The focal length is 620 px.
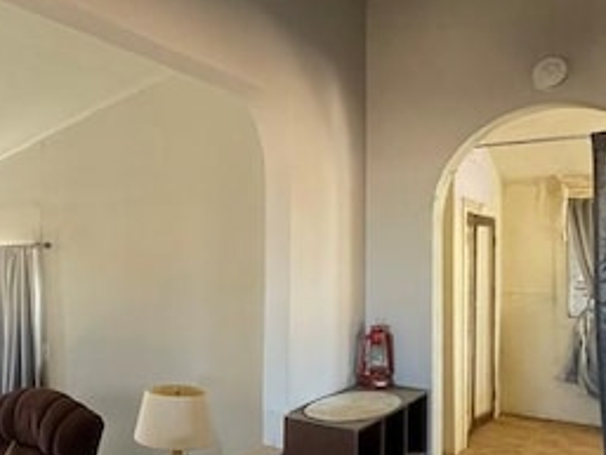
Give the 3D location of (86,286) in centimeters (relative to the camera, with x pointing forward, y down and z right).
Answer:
(391, 39, -146)

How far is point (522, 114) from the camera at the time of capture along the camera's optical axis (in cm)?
295

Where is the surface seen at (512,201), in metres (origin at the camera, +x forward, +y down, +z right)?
(6.68, -0.22, 1.87)

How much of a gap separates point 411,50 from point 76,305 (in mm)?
2517

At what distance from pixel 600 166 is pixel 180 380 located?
232 centimetres

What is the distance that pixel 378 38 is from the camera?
3.23 m

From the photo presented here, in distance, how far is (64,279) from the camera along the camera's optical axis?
3.99m

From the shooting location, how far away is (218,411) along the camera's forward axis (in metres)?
3.46

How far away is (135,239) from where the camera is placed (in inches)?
147

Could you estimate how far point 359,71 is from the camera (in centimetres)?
317

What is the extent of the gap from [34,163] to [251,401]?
2.29 meters

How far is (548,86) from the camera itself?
289 centimetres

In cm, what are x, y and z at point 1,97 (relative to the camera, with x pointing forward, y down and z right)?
(334, -76, -176)

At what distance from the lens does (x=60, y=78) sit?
10.9 feet

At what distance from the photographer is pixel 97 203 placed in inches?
153

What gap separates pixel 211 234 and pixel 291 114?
116 cm

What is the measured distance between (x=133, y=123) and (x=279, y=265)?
1.73m
